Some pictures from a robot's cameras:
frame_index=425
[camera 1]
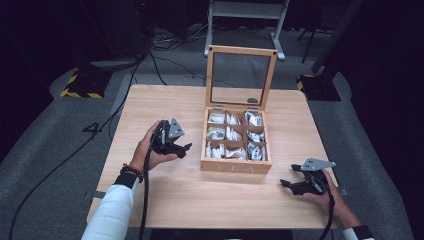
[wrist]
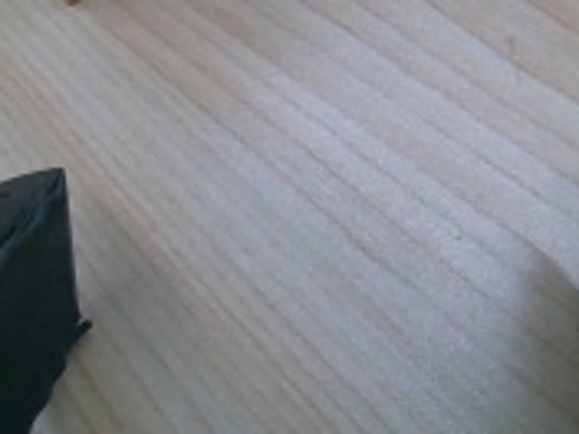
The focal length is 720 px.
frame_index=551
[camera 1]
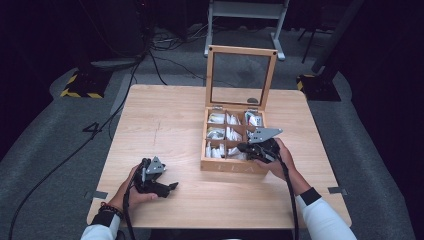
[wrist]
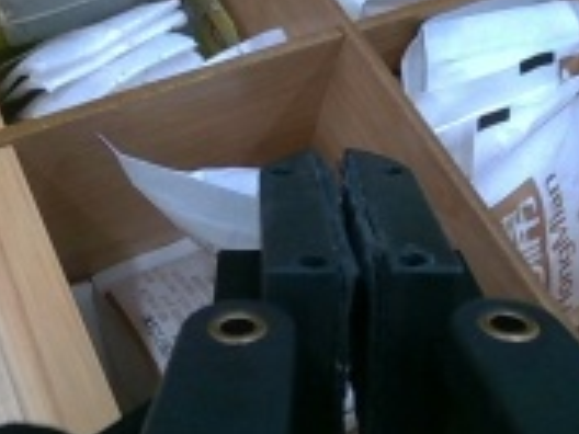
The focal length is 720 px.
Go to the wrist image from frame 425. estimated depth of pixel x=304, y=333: 0.102 m.
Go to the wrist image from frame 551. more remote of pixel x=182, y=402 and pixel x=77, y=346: Pixel x=77, y=346.
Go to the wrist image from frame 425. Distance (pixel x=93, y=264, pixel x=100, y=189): 0.013 m.
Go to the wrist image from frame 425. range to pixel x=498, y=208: 0.111 m.
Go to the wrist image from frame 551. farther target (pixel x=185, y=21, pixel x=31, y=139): Pixel x=185, y=21.
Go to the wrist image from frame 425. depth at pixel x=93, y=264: 0.106 m.
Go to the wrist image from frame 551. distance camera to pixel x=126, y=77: 0.152 m.
